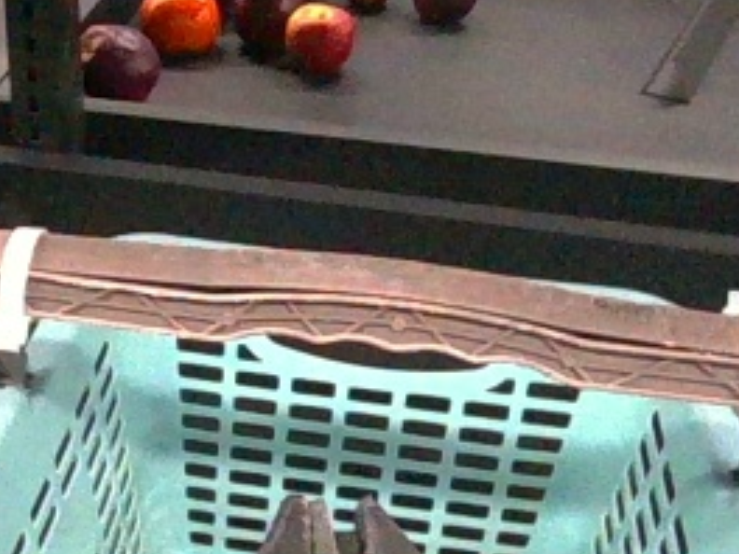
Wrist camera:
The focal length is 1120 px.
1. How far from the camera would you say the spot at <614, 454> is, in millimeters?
approx. 531 mm
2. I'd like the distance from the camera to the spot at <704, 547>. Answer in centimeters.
approx. 42.2 cm
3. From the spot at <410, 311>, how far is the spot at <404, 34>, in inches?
approx. 43.1 in
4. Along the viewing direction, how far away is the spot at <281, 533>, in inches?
approx. 3.7 in
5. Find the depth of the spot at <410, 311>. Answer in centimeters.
approx. 29.8 cm
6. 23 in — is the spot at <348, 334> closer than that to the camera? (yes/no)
yes
